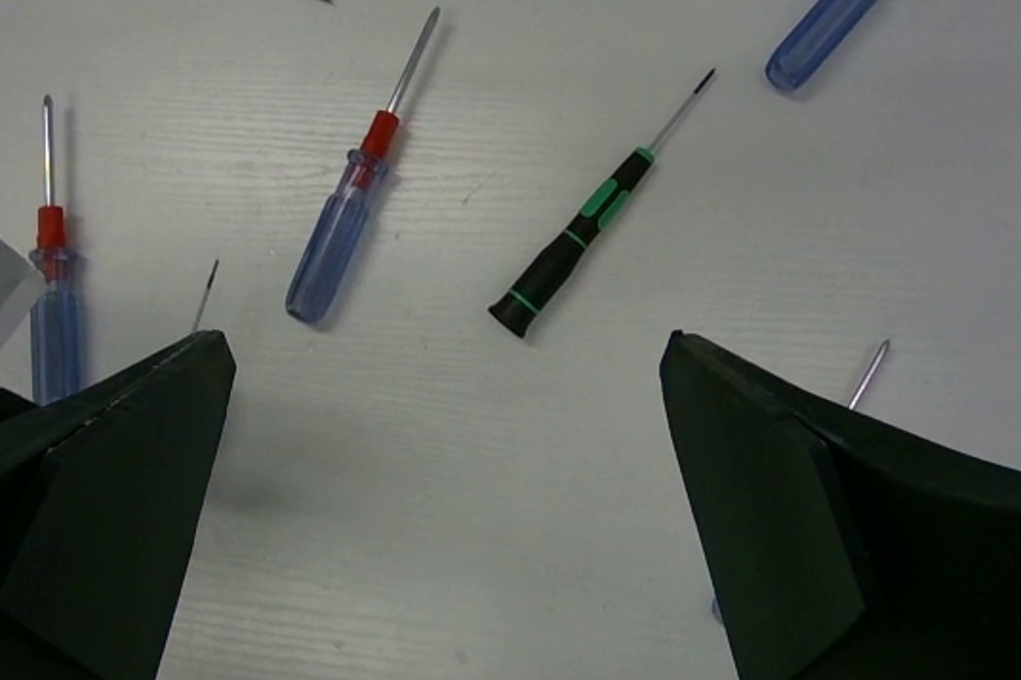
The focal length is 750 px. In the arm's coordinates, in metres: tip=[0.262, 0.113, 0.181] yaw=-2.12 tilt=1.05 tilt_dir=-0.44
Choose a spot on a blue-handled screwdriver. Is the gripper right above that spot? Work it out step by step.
Blue-handled screwdriver: pixel (343, 218)
Where the gripper would land: (530, 369)
Offset right in the image ≈ -0.081 m
Offset up in the image ≈ 0.067 m
Image right, in the arm's axes = (cos(yaw), sin(yaw)) = (cos(-2.12), sin(-2.12)) = (-0.522, -0.853)
Image up, in the arm's axes = (-sin(yaw), cos(yaw)) = (0.853, -0.522)
Move = offset right × image right + offset up × image up = -0.081 × (-0.522, -0.853) + 0.067 × (0.853, -0.522) = (0.099, 0.034) m
Goal = tip + move = (0.262, 0.113) + (0.099, 0.034) = (0.361, 0.147) m
Length of the move = √(0.099² + 0.034²) = 0.105 m
Lined up (within 0.02 m)? 0.105 ≥ 0.02, so no
